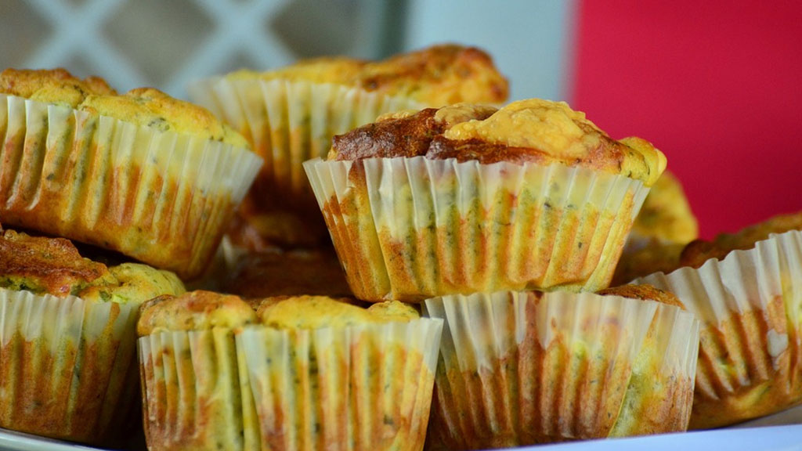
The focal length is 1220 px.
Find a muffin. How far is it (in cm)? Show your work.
Pixel: (480, 201)
Edges: (323, 211), (647, 189)
Size in pixels = √((647 − 323)² + (211 − 189)²) = 325 px
True size ≈ 6.4 cm
Depth = focal length × true size ÷ size in pixels = 1220 × 6.4 ÷ 325 = 24.0 cm
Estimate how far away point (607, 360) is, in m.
0.233
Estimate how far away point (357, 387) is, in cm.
22.2
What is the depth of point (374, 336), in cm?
22.1
